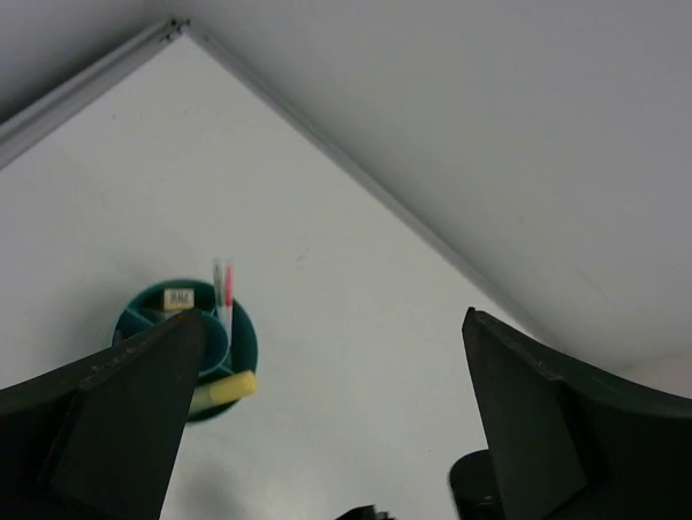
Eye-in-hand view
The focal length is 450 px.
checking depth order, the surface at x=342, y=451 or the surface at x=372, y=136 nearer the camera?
the surface at x=342, y=451
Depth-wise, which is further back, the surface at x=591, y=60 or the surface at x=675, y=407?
the surface at x=591, y=60
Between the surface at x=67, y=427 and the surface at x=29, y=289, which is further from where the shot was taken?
the surface at x=29, y=289
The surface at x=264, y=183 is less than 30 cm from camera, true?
no
